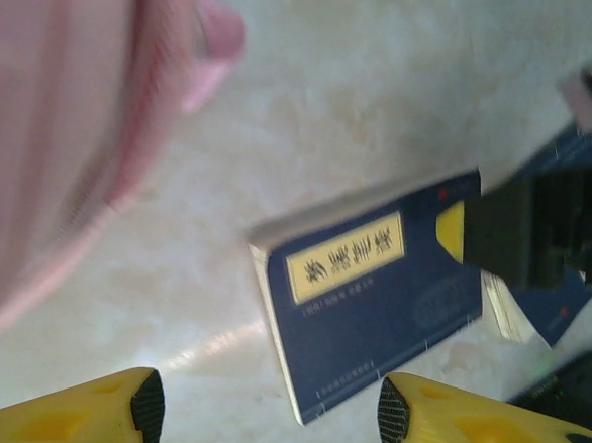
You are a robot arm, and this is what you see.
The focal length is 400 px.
jaw alignment to the pink bag at (71, 90):
9 centimetres to the left, 6 centimetres up
claw tip to the dark blue book cover at (552, 310) distance:
34 centimetres
the pink bag at (71, 90) depth along approach from the fingertips:
13 centimetres
